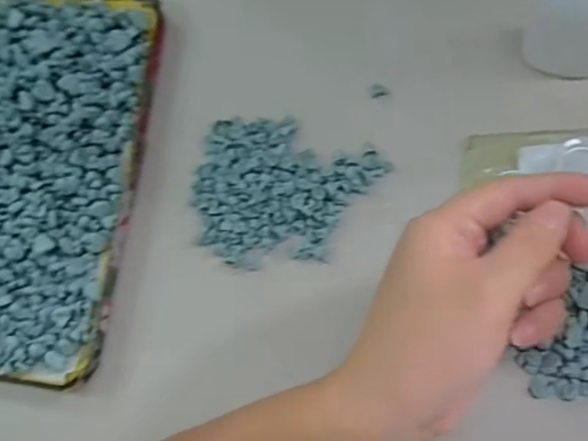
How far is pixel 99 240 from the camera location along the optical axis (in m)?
0.348

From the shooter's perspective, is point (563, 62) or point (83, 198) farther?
point (83, 198)

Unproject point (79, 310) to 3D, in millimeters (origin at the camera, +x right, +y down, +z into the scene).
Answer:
(-124, 54, 337)

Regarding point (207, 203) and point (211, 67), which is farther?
point (211, 67)

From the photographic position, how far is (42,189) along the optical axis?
36.3cm

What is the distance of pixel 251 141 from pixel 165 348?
0.438 ft

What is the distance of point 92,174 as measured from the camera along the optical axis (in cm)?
35.9

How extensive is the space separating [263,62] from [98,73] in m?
0.100

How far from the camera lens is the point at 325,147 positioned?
1.100 feet

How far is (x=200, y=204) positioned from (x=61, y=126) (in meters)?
0.100

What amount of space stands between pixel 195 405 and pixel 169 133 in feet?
0.551

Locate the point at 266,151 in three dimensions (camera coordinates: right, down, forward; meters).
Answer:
(-0.015, -0.037, 0.338)

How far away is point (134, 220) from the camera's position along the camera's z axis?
35.2cm

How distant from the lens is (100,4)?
15.45 inches

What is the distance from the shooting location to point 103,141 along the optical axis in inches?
14.15

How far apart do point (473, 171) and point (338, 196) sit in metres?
0.075

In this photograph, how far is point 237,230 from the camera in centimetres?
33.1

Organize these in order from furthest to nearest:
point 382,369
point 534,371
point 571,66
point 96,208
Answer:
1. point 96,208
2. point 571,66
3. point 534,371
4. point 382,369

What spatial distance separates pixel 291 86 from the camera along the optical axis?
362 millimetres

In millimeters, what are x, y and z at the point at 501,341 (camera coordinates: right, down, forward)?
(79, 46, 203)

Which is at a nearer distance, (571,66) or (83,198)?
(571,66)

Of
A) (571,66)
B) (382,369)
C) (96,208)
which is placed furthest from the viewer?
(96,208)

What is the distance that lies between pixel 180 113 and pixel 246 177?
0.069 m
